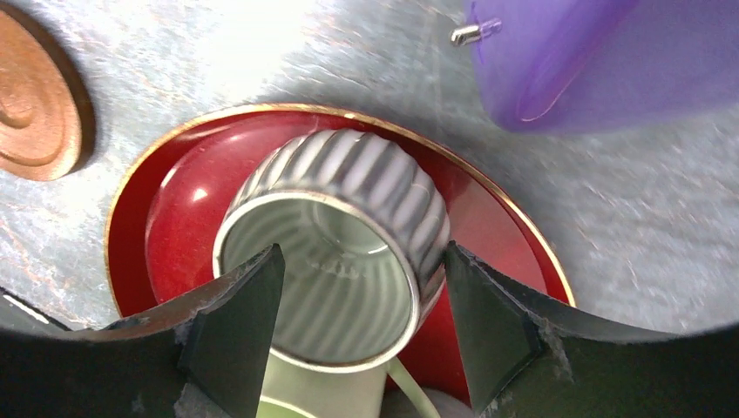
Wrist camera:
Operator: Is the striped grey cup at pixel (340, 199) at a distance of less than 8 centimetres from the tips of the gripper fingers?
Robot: yes
